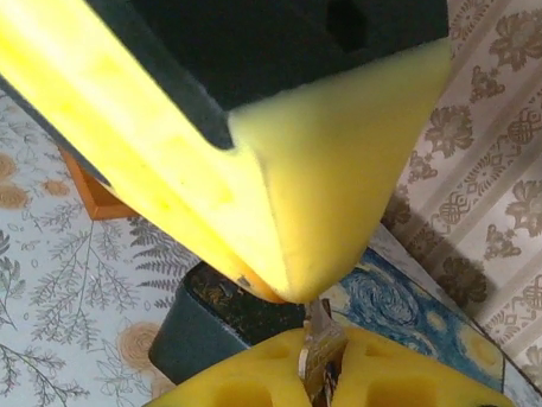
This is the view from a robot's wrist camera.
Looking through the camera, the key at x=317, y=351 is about 7.9 centimeters away.
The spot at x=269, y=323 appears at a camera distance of 31.6 centimeters.
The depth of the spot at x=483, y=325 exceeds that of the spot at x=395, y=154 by 51.1 centimeters.
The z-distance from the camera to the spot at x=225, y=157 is 4.6 centimeters.
